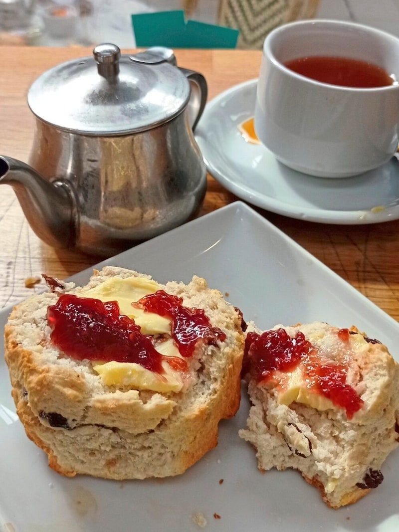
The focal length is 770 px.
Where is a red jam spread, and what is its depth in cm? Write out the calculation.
Location: (123, 333)
Opposite edges: (50, 327), (225, 336)
Size in the image = sqrt((225 - 50)^2 + (336 - 327)^2) = 175 px
Real size: about 6.4 cm
Depth = focal length * real size / size in the image = 770 * 6.4 / 175 = 28.2 cm
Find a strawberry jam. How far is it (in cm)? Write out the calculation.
Location: (304, 357)
Opposite edges: (246, 340), (362, 400)
Size in the image = sqrt((362 - 246)^2 + (400 - 340)^2) = 131 px
Real size: about 4.9 cm
Depth = focal length * real size / size in the image = 770 * 4.9 / 131 = 28.8 cm
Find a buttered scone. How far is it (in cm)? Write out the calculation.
Location: (125, 372)
Opposite edges: (12, 377), (240, 367)
Size in the image = sqrt((240 - 12)^2 + (377 - 367)^2) = 228 px
Real size: about 8.3 cm
Depth = focal length * real size / size in the image = 770 * 8.3 / 228 = 28.0 cm
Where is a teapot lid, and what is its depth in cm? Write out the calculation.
Location: (110, 91)
Opposite edges: (28, 101), (189, 85)
Size in the image = sqrt((189 - 28)^2 + (101 - 85)^2) = 162 px
Real size: about 6.9 cm
Depth = focal length * real size / size in the image = 770 * 6.9 / 162 = 32.8 cm
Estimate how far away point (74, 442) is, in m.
0.276
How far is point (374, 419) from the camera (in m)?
0.277
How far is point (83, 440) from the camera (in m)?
0.275
